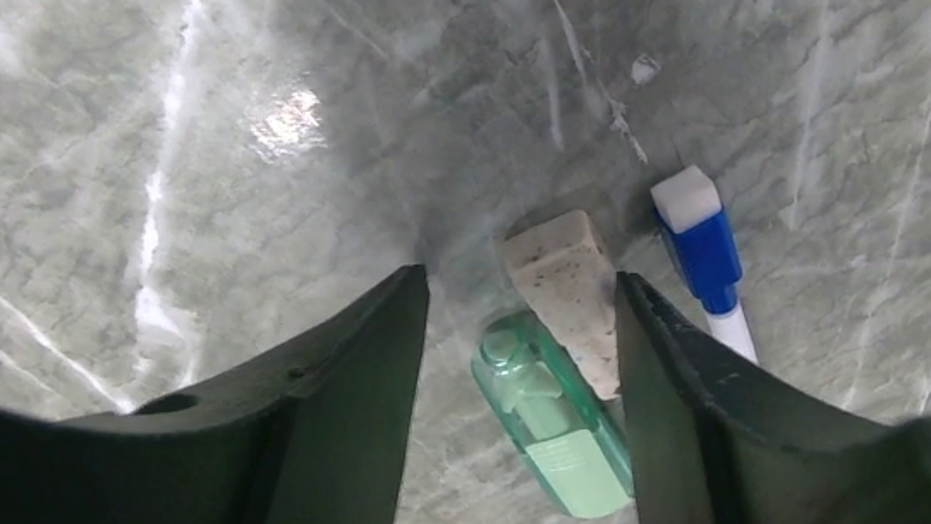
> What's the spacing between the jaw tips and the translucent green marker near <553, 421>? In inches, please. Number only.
2.0
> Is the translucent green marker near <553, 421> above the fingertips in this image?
no
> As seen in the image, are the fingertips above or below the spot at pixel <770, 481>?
above
